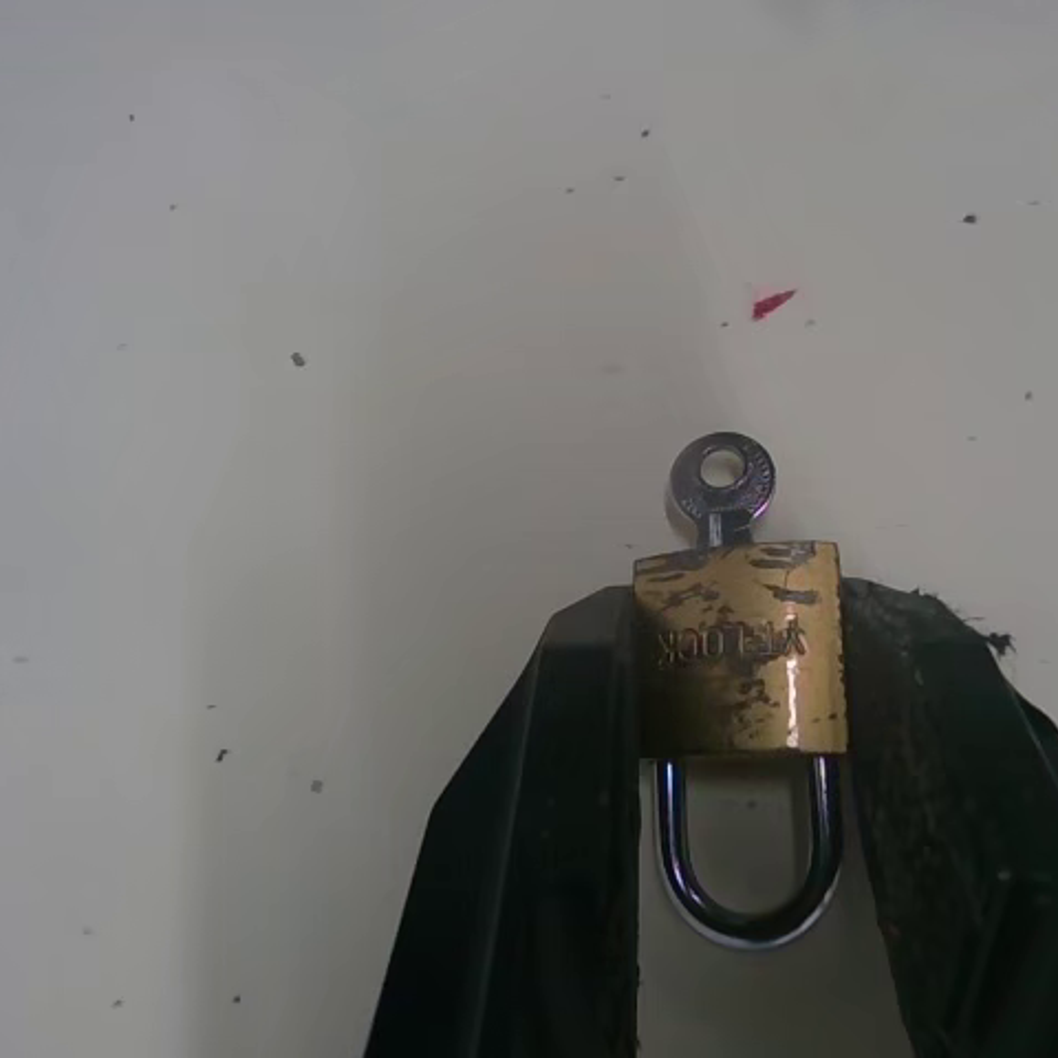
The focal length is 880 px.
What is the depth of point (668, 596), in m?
0.094
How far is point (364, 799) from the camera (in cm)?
10.9
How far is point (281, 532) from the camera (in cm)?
12.5
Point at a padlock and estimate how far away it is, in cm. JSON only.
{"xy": [739, 640], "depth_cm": 9.0}
